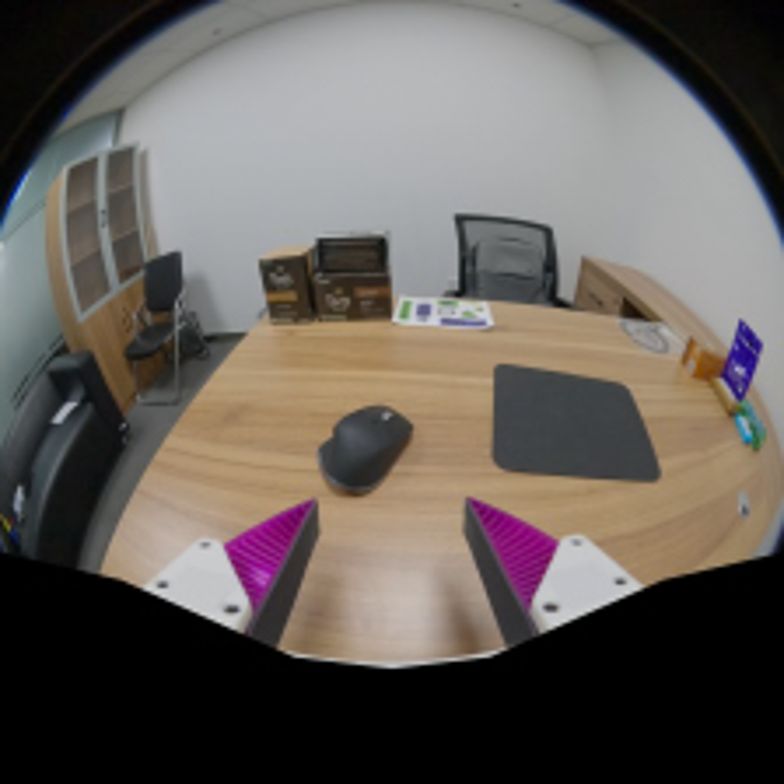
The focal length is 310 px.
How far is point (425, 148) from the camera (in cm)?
123.8
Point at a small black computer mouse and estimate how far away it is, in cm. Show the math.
Location: (362, 446)
Edges: (334, 427), (390, 464)
Size in the image = sqrt((390 - 334)**2 + (464 - 427)**2) = 67 px
Real size ~ 6.7 cm
Distance = focal length * real size / size in the image = 310 * 6.7 / 67 = 31.0 cm
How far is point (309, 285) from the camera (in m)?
0.559
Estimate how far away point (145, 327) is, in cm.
158.4
